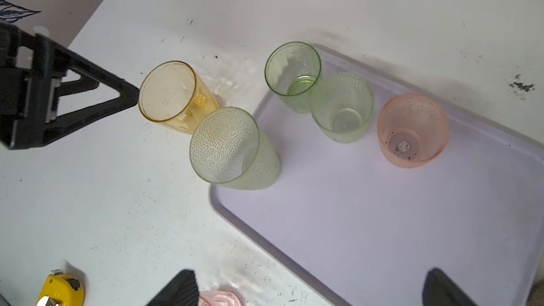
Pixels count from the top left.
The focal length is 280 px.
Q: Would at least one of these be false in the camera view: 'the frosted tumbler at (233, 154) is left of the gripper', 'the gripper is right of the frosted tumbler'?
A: no
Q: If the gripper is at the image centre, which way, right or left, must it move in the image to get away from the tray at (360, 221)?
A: left
